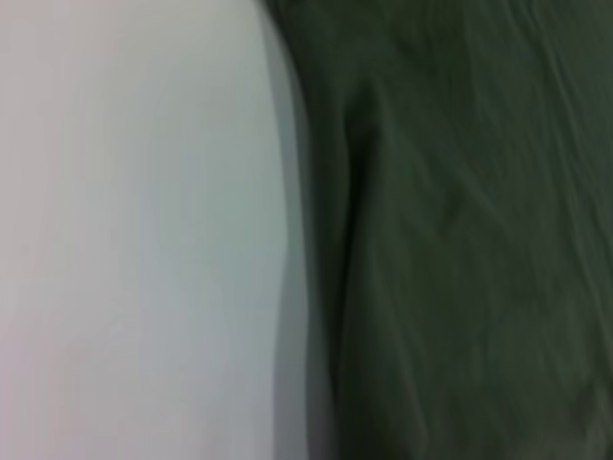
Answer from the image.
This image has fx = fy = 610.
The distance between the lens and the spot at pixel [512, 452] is 10 in.
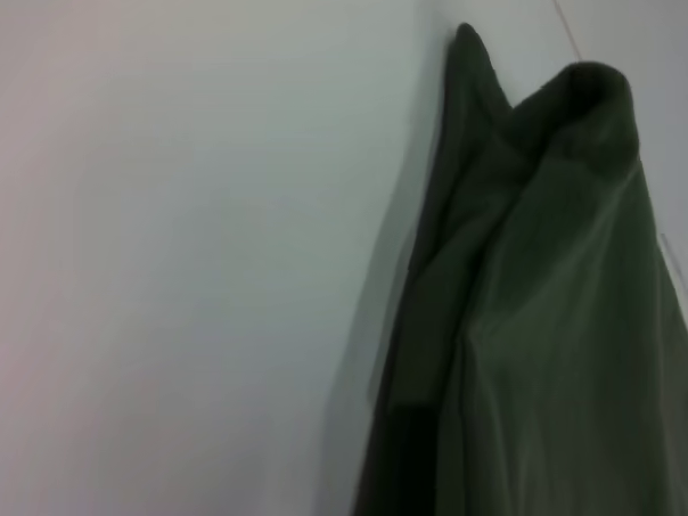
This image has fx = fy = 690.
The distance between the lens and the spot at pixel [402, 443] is 8 in.
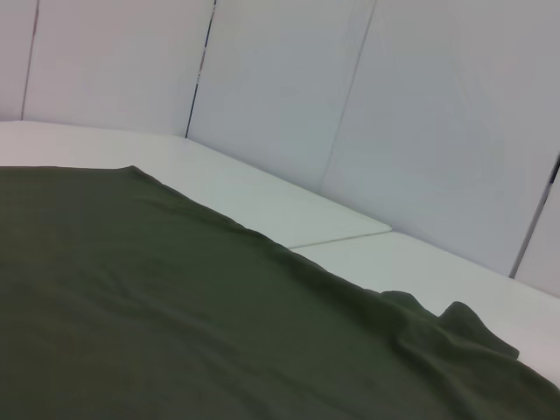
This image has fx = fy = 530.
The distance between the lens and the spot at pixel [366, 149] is 38 in.
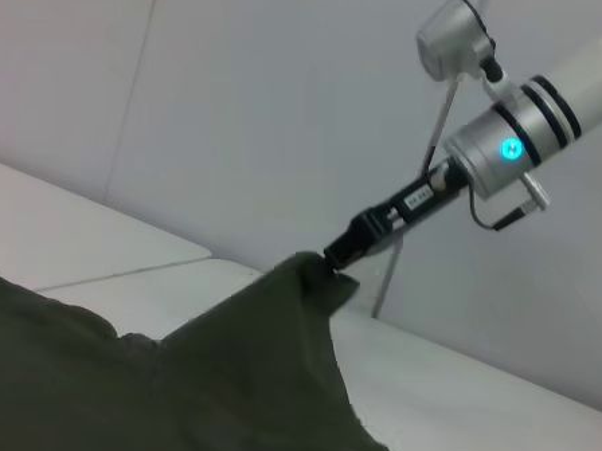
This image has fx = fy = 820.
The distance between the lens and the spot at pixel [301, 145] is 36 in.
